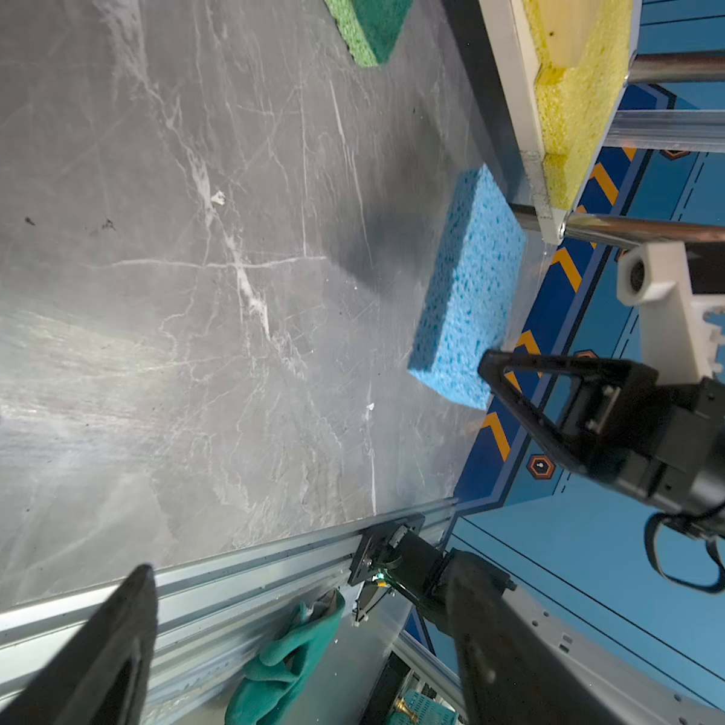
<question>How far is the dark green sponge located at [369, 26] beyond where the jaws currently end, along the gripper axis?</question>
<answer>18.5 centimeters</answer>
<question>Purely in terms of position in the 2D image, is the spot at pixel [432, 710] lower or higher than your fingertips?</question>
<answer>lower</answer>
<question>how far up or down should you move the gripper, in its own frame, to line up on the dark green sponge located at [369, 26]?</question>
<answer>13.4 centimeters up</answer>
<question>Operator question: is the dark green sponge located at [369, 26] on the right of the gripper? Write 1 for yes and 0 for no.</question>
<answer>1</answer>
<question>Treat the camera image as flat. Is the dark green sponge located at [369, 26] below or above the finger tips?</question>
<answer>above</answer>
